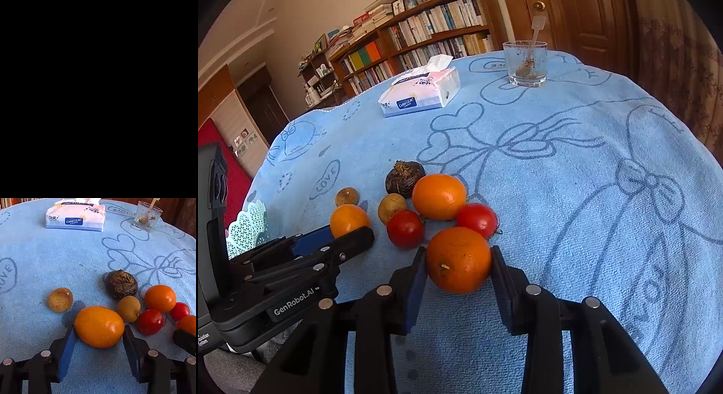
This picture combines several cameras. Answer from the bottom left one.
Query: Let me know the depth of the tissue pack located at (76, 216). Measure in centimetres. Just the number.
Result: 23.2
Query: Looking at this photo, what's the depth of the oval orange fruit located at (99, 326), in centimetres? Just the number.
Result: 10.4
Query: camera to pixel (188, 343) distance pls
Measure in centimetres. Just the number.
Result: 10.2
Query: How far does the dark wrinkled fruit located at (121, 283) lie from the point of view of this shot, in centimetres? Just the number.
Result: 15.0
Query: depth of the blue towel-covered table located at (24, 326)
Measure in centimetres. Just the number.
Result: 12.3
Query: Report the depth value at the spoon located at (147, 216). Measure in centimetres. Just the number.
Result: 28.7
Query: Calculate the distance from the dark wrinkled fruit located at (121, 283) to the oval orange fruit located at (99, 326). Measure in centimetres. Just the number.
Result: 6.5
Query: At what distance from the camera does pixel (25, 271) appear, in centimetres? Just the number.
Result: 16.9
